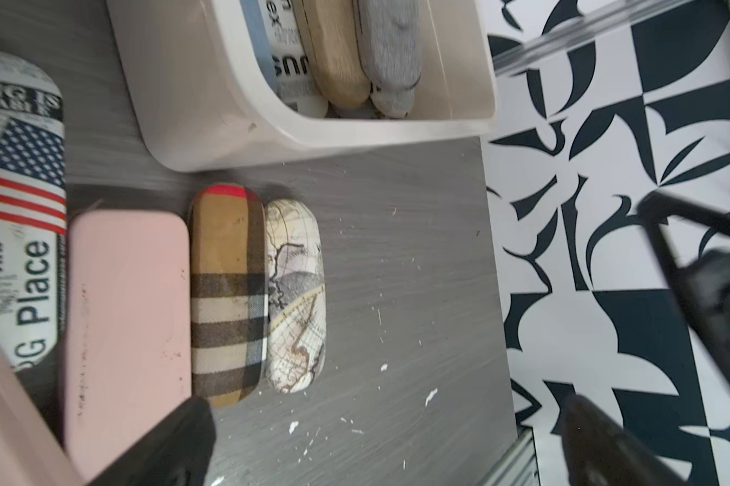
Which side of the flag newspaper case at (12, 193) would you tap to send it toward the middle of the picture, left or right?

left

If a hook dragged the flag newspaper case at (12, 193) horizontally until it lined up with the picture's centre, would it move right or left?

right

